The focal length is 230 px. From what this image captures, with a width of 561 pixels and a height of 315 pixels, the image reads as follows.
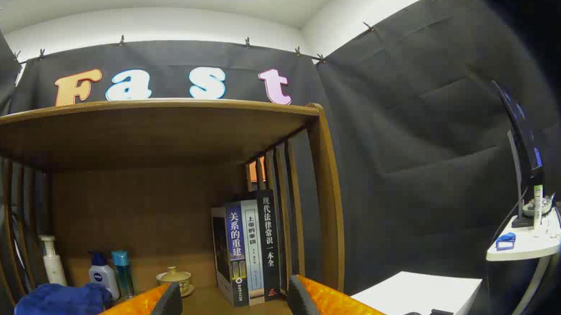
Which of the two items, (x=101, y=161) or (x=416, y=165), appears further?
(x=416, y=165)

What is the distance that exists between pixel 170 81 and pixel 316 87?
0.968 m

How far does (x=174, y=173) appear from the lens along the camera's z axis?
22.00 inches

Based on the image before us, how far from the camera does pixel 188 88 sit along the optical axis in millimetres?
1147

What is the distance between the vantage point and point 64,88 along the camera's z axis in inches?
31.78

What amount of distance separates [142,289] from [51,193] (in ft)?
1.264

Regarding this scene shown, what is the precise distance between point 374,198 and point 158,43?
163.0cm

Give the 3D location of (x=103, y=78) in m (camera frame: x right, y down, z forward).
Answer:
(-0.909, -0.545, 0.939)

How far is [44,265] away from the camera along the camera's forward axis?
25.2 cm

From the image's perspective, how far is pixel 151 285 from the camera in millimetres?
438

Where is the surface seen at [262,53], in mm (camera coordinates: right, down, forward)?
(-82, -842, 1491)

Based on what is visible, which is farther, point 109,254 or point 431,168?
point 431,168

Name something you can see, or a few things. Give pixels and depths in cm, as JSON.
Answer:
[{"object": "taller white bottle", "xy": [54, 260], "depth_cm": 27.4}, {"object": "wooden cabinet", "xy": [328, 207], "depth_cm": 31.8}, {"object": "small lidded cup", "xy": [174, 277], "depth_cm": 40.7}, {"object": "crumpled blue cloth", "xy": [61, 302], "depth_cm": 18.1}, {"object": "teal bottle", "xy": [122, 271], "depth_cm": 35.7}]

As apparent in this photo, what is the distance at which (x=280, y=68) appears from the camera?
1506 mm

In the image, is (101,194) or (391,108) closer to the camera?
(101,194)

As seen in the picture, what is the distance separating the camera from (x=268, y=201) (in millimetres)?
462

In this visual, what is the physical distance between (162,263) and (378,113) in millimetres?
1318

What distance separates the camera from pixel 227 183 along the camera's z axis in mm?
618
